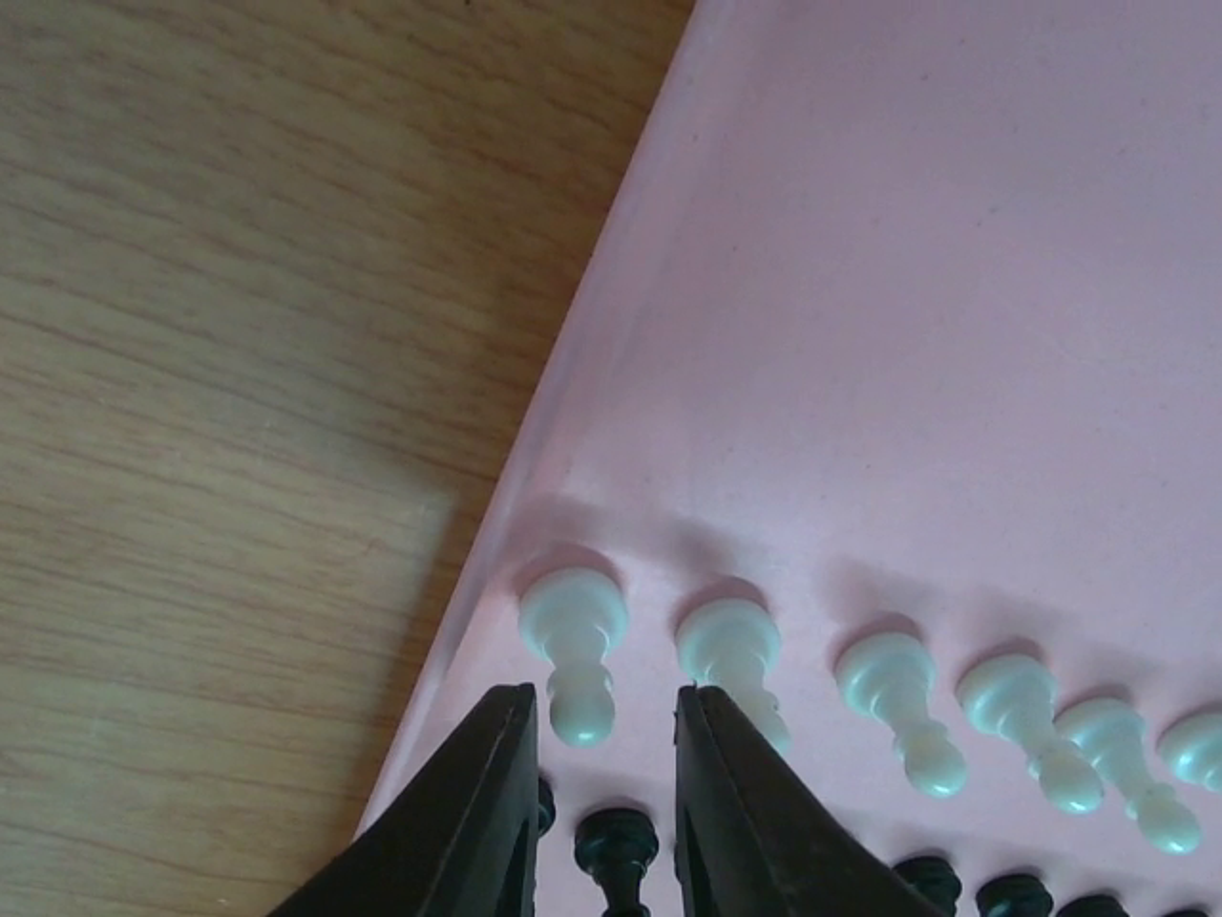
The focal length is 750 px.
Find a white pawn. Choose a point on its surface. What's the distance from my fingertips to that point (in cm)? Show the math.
Where the fingertips would meet: pixel (609, 731), depth ≈ 9.5 cm
White pawn: pixel (884, 673), depth ≈ 11.8 cm
Ahead = object depth - fingertip depth = 11.8 - 9.5 = 2.3 cm
Right of the fingertips ≈ 4.4 cm
Down from the fingertips ≈ -0.1 cm
Straight-line distance = √(ahead² + right² + down²) = √(2.3² + 4.4² + (-0.1)²) = 5.0 cm
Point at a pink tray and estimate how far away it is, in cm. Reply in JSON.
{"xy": [888, 354], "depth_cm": 9.5}
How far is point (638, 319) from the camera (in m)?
0.09
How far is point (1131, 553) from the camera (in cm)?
11.7
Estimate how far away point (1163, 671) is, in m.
0.13
